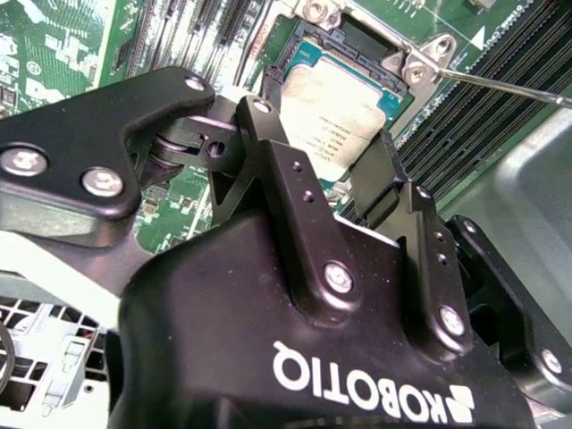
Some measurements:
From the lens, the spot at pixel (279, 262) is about 0.066 metres away.
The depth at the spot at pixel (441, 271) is 0.079 metres.
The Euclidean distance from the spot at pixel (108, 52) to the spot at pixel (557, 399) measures 0.149 metres.
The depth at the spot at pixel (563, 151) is 0.150 metres.
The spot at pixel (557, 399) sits 0.076 metres from the camera.
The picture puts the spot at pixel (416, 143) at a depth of 0.161 metres.
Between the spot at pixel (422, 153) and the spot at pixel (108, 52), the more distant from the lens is the spot at pixel (422, 153).
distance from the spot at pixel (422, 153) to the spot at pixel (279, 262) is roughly 0.126 metres
